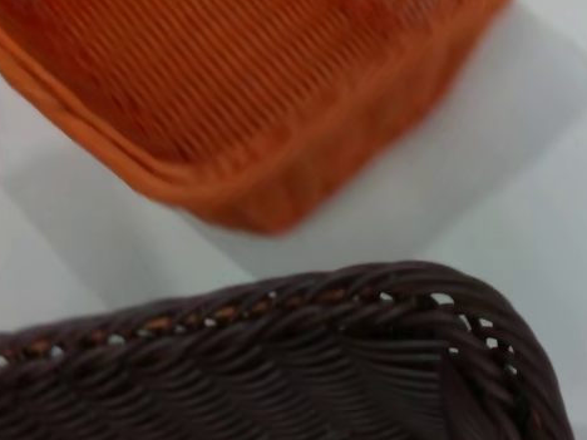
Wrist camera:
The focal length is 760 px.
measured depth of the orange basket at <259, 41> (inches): 16.1
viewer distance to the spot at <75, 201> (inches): 15.3
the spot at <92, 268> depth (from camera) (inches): 14.4
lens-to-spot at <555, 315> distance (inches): 12.3
